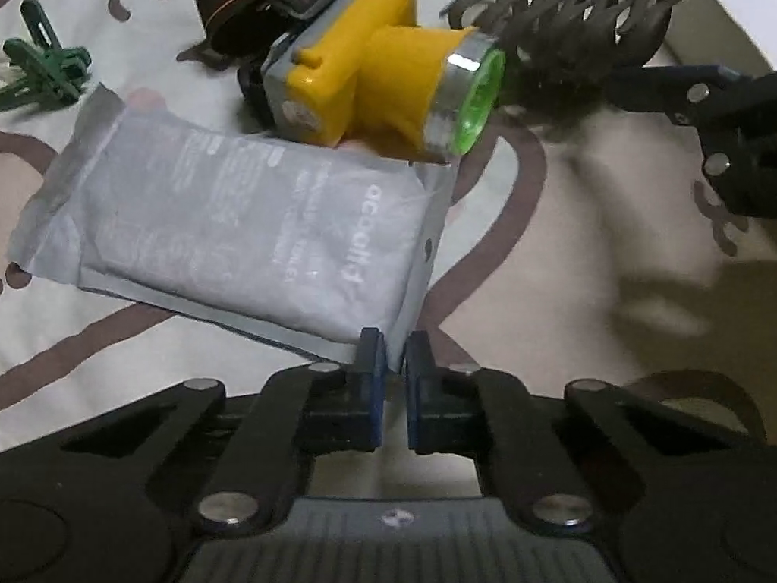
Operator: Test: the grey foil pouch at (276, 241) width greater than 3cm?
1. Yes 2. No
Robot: 1.
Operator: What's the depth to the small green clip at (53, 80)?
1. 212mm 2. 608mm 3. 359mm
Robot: 1.
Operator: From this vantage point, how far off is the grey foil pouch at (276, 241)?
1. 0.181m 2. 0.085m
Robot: 1.
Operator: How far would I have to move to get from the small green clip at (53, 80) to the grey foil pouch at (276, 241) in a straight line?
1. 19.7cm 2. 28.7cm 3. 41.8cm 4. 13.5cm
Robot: 4.
